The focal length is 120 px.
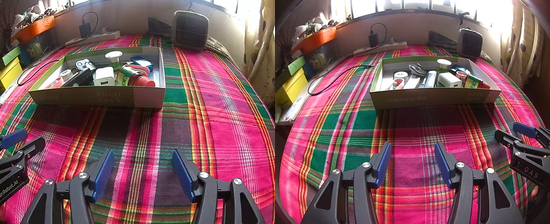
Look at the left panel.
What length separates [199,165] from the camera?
0.357 ft

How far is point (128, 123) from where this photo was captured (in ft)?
0.494

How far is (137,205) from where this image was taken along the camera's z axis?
8.7 centimetres

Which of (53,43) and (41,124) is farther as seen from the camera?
(53,43)

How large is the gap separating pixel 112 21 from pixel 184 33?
1.165ft

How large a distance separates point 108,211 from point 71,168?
61 millimetres

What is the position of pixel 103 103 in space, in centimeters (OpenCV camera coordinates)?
(-4.7, -1.3, 16.5)

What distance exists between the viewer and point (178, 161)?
0.311 ft

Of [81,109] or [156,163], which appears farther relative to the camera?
[81,109]

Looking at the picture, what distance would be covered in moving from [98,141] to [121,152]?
0.031m

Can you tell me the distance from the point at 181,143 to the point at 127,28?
0.565m

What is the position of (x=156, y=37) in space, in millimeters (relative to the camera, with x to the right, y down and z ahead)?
(74, -313, 440)

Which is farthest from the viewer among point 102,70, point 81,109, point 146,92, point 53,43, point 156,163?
point 53,43

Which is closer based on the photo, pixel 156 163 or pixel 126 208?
pixel 126 208

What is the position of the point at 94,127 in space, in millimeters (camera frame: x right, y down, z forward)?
(-55, 19, 148)

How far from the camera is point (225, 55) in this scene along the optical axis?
338mm

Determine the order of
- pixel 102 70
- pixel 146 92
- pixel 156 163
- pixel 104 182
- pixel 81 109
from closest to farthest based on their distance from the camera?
1. pixel 104 182
2. pixel 156 163
3. pixel 146 92
4. pixel 81 109
5. pixel 102 70

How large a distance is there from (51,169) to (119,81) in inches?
6.15

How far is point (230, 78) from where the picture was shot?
0.762 feet

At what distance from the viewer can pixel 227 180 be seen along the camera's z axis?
0.300 ft

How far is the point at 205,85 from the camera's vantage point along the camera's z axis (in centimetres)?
20.2

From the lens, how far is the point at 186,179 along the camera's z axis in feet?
0.227

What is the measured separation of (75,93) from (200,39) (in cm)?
37.5
